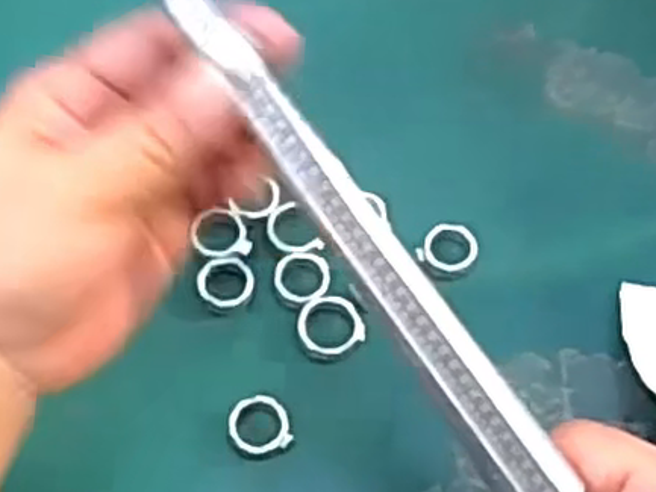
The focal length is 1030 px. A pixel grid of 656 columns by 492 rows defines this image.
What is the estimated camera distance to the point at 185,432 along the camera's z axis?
365mm

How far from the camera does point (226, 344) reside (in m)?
0.378

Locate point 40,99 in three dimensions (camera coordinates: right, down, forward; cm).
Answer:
(-7.8, -4.0, 27.5)

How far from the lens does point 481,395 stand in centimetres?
28.5

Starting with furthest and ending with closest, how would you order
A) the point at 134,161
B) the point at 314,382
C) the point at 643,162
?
the point at 643,162, the point at 314,382, the point at 134,161

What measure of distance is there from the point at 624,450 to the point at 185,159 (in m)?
0.152

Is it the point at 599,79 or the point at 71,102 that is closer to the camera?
the point at 71,102

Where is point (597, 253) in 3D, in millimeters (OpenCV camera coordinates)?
(104, 3, 401)

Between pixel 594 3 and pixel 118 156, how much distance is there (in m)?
0.275

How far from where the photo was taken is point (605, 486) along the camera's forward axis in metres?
0.299

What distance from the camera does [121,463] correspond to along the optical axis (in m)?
0.360

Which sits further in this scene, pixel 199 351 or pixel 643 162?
pixel 643 162

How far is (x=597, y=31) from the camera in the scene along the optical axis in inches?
17.81

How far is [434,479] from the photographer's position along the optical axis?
35.9 centimetres

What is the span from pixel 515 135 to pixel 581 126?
1.05 inches

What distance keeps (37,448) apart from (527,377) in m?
0.178

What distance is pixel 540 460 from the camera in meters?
0.291

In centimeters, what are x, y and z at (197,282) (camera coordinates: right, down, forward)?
(-4.9, 1.4, 38.3)

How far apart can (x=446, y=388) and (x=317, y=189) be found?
0.214 ft

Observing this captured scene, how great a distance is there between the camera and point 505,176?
0.422m

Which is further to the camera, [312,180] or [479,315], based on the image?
[479,315]

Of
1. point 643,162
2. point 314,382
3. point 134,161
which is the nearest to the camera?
point 134,161

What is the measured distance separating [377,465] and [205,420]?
0.064m
